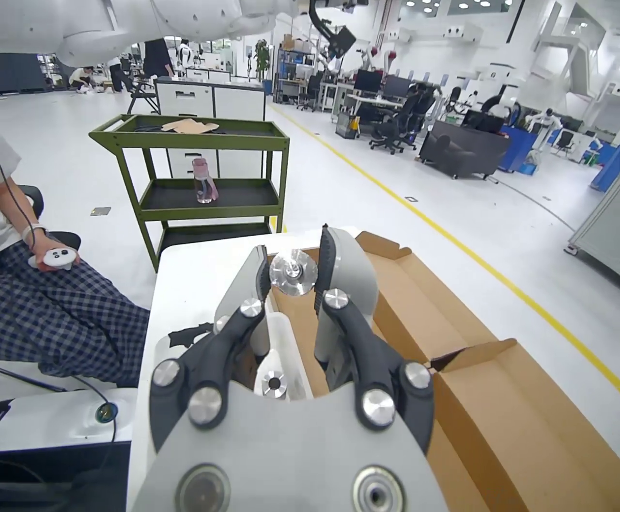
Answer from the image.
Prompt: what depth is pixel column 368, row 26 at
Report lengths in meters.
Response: 5.28 m

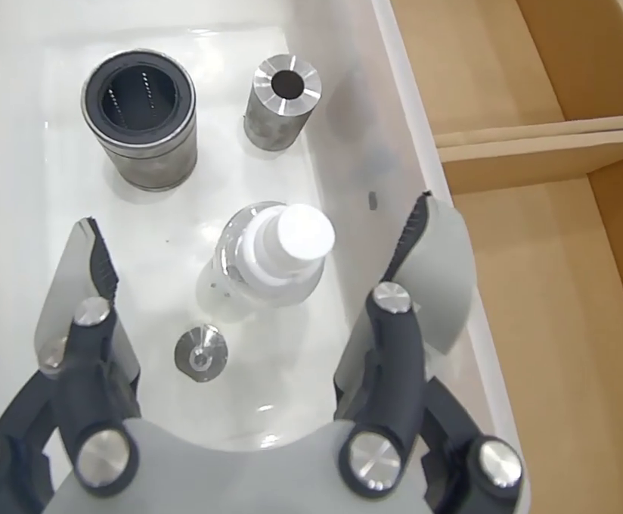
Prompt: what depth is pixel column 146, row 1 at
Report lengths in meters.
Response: 0.19 m

